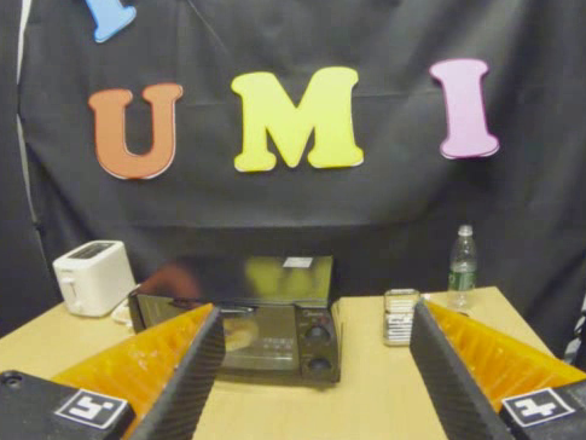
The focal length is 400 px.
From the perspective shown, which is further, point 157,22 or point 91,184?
point 91,184

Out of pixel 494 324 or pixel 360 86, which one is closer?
pixel 494 324

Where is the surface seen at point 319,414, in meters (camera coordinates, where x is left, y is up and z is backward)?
(-0.038, -0.368, -0.564)

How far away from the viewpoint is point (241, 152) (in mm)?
1059

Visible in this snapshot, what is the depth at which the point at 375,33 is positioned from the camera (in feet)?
3.101

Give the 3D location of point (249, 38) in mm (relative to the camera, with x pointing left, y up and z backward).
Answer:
(131, 577, -975)

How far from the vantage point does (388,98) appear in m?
0.977

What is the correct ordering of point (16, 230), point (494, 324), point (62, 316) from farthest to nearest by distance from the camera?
point (16, 230) → point (62, 316) → point (494, 324)

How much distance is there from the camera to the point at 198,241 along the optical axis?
1089 millimetres

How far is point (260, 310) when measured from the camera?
0.589 meters

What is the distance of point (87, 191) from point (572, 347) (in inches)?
68.62

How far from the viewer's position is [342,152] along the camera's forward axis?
1.027m

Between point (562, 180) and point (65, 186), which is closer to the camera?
point (562, 180)

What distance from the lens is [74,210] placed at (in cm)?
108.2

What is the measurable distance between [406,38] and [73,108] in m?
1.039

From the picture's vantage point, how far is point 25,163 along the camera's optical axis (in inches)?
41.30

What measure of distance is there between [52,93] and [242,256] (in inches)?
33.90

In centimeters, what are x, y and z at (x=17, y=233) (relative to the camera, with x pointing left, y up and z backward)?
(85.7, -8.9, -98.2)

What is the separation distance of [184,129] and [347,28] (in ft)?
1.857

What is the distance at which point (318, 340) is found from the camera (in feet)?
1.923

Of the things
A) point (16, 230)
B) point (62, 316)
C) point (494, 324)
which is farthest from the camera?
point (16, 230)

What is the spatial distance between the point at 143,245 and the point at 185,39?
2.284 feet

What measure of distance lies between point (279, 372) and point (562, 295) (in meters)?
0.966
